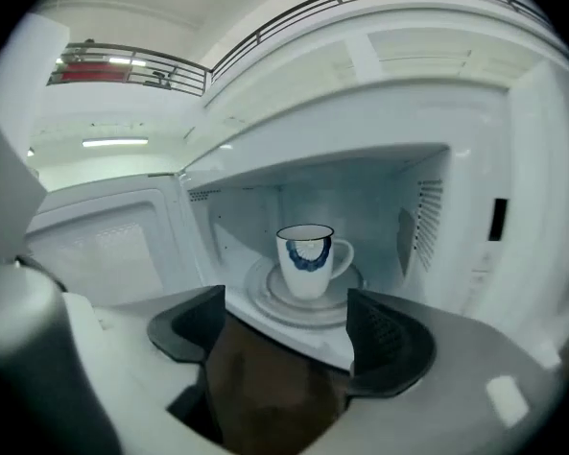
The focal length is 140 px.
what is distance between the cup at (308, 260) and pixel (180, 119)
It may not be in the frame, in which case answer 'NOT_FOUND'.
~2.873 m
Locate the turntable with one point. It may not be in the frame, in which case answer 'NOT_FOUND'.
(267, 303)
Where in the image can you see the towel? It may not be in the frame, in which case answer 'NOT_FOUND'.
NOT_FOUND
